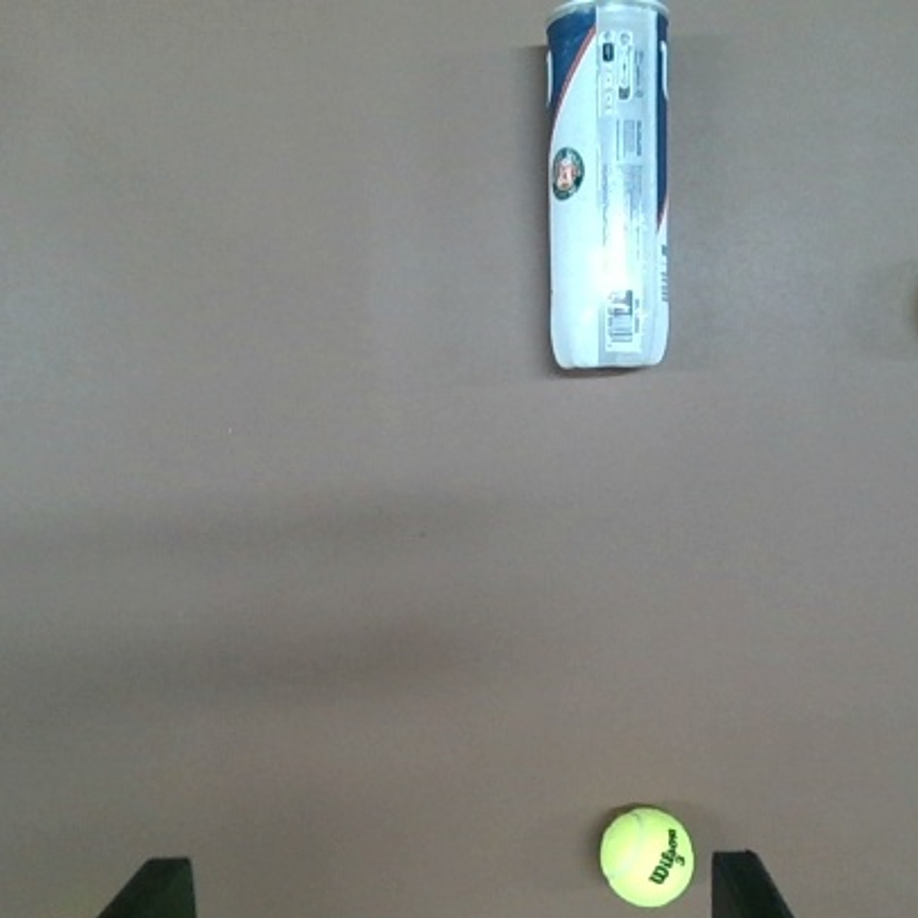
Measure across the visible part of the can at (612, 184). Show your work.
Actual size ≈ 7.0 cm
Endpoints: (549, 184), (665, 184)
Apparent size = 665 - 549 = 116 px
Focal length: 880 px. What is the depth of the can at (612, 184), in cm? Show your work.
Distance = focal length · actual size / apparent size = 880 · 7.0 / 116 = 53.1 cm
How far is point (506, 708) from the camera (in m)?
0.656
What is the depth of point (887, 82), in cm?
56.6
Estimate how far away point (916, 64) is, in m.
0.563
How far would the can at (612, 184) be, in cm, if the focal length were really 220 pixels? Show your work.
Distance = focal length · actual size / apparent size = 220 · 7.0 / 116 = 13.3 cm
